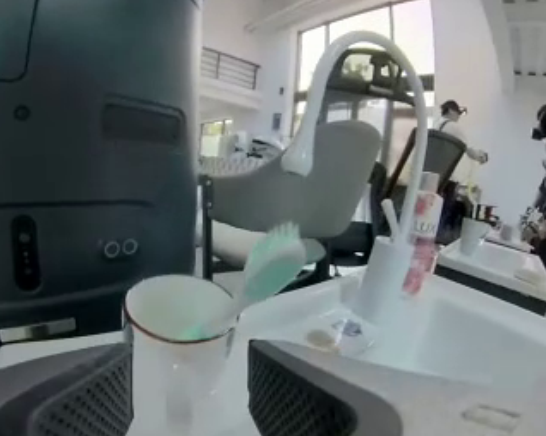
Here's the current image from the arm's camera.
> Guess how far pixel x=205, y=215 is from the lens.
That's 64.1 cm.
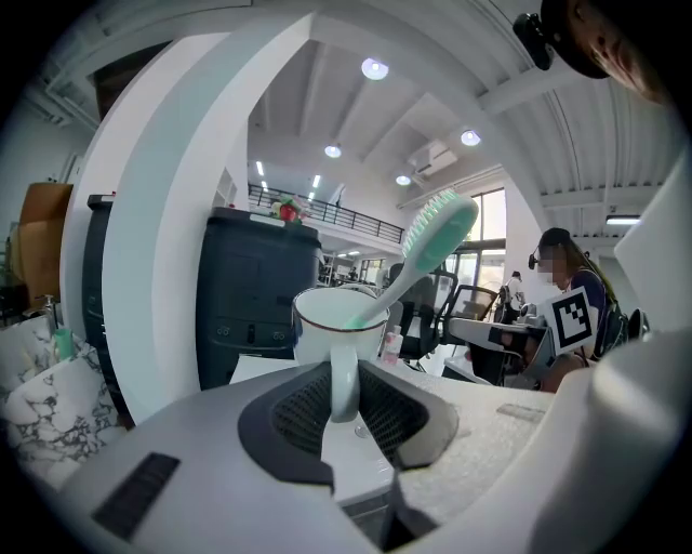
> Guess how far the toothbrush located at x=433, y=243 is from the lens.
That's 8.5 cm.
